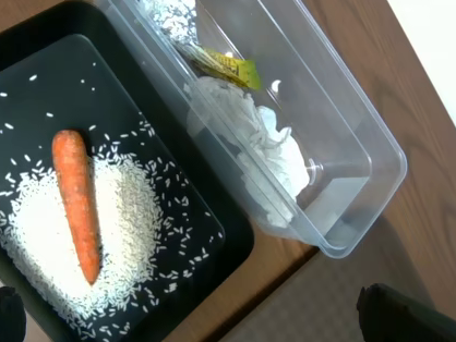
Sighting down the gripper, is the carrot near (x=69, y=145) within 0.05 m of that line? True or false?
false

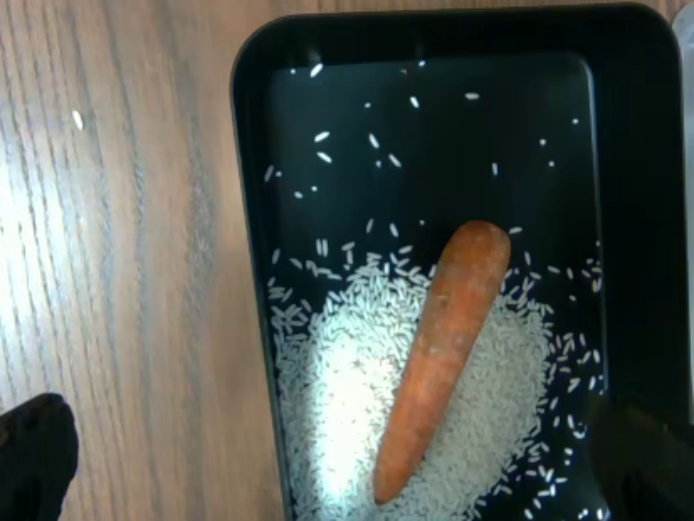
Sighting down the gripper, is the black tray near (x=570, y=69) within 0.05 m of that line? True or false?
false

